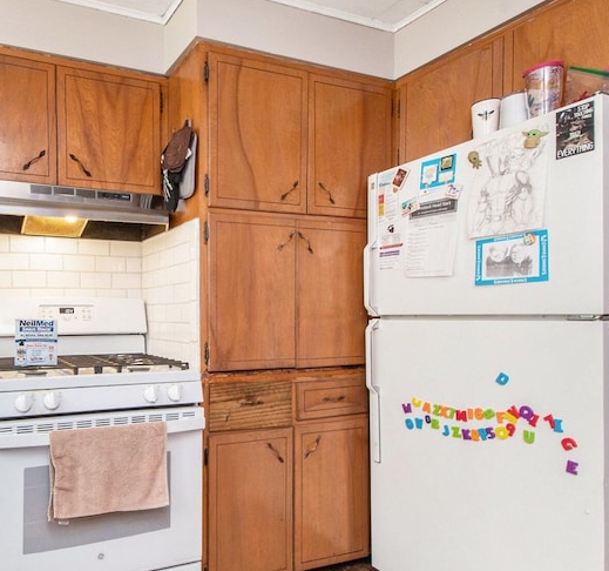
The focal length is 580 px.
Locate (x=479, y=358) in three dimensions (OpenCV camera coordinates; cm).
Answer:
(59, 25, 199)

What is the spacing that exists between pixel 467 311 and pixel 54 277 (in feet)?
6.19

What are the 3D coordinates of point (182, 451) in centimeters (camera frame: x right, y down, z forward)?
(-46, 63, 216)

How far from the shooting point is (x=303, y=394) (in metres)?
2.47

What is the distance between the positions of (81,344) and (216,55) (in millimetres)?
1447

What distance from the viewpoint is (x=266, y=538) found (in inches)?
93.1

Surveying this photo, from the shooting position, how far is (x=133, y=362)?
94.6 inches

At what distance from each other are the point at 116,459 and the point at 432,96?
194 cm

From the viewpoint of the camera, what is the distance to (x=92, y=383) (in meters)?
2.02

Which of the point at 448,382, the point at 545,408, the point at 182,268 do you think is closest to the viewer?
the point at 545,408

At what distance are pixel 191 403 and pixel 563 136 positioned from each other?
1542mm

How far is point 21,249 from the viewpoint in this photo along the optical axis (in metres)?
2.66

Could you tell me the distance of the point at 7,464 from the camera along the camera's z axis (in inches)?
73.0

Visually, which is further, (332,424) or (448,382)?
(332,424)

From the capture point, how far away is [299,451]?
8.05 feet

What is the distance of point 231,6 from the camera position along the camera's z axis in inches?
94.0

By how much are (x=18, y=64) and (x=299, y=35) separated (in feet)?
3.81

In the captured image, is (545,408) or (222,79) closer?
(545,408)

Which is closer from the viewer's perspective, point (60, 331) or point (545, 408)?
point (545, 408)

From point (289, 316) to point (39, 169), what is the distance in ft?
3.93

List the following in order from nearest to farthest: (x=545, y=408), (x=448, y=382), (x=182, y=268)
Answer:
(x=545, y=408) → (x=448, y=382) → (x=182, y=268)

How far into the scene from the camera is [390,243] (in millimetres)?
2399

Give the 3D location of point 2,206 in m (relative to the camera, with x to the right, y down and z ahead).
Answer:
(-1.21, -0.32, 2.30)
